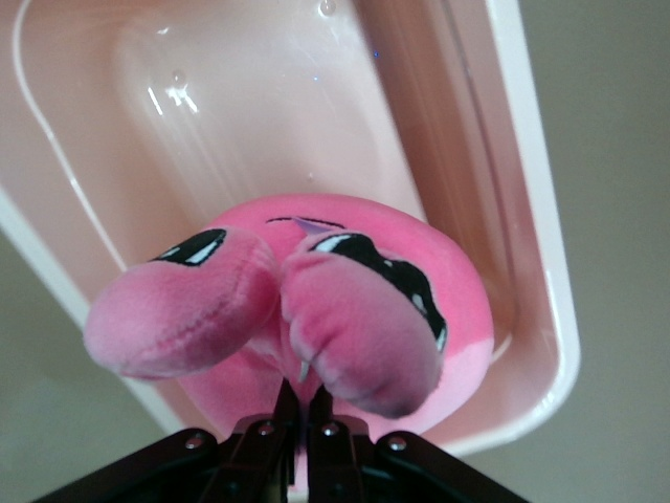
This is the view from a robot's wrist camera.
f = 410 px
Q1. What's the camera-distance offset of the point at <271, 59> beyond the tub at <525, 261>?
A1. 2.4 inches.

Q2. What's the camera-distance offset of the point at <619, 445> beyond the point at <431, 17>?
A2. 9.4 inches.

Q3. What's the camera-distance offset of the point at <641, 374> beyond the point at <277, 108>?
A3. 4.9 inches.

